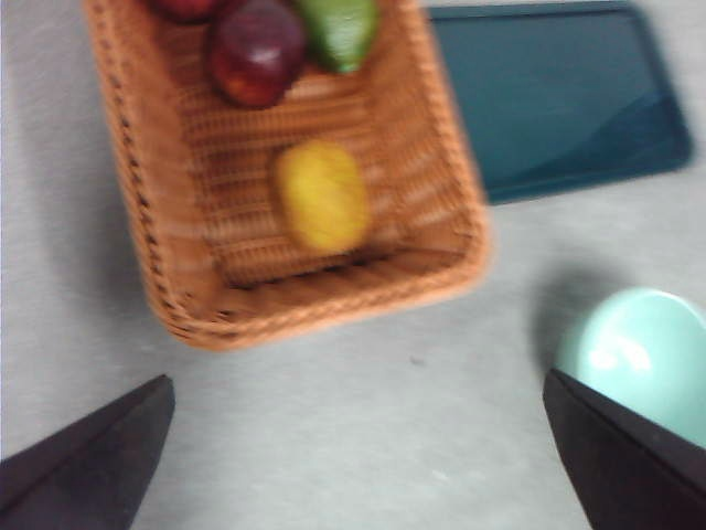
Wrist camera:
Q: The green fruit closer than 200 millimeters to the fingertips?
A: no
